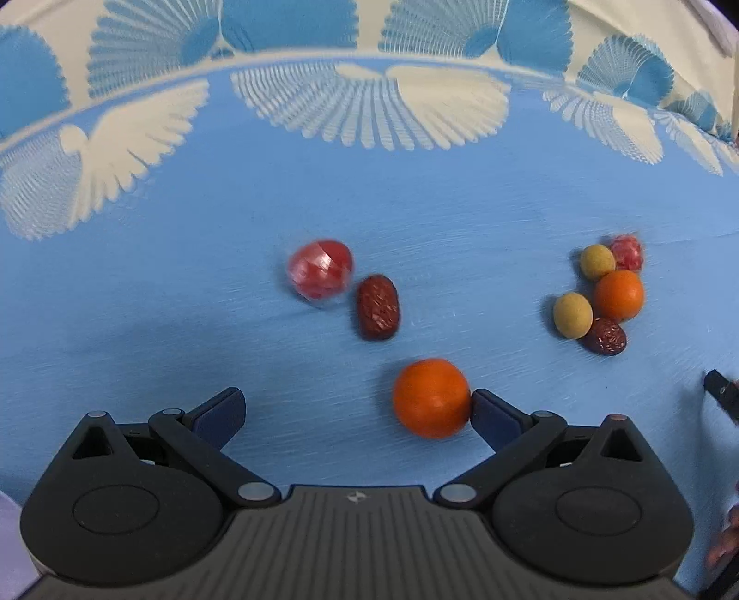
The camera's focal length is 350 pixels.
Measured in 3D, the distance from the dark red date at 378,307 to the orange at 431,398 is 51 millimetres.
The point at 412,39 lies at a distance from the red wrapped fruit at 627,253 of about 295 millimetres.
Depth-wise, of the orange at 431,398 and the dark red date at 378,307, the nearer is the orange.
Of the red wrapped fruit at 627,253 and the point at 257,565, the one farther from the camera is the red wrapped fruit at 627,253.
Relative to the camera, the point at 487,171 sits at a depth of 232 millimetres.
